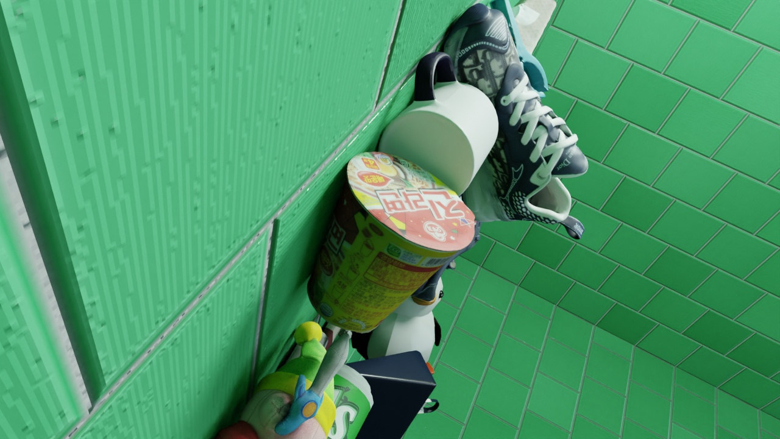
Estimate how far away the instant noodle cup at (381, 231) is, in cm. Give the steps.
Opposite edges: (412, 162), (356, 332)
Actual span across the line of sight ≈ 13.3 cm
Span in pixels = √((412 − 356)² + (332 − 162)²) = 179 px
Focal length ≈ 560 px
Depth = focal length × actual span ÷ span in pixels = 560 × 13.3 ÷ 179 = 41.6 cm
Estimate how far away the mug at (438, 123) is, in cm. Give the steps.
Opposite edges: (446, 53), (389, 154)
Actual span across the line of sight ≈ 9.6 cm
Span in pixels = √((446 − 389)² + (154 − 53)²) = 116 px
Depth = focal length × actual span ÷ span in pixels = 560 × 9.6 ÷ 116 = 46.3 cm
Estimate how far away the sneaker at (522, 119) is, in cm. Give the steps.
Opposite edges: (500, 10), (532, 221)
Actual span across the line of sight ≈ 21.2 cm
Span in pixels = √((532 − 500)² + (221 − 10)²) = 213 px
Depth = focal length × actual span ÷ span in pixels = 560 × 21.2 ÷ 213 = 55.7 cm
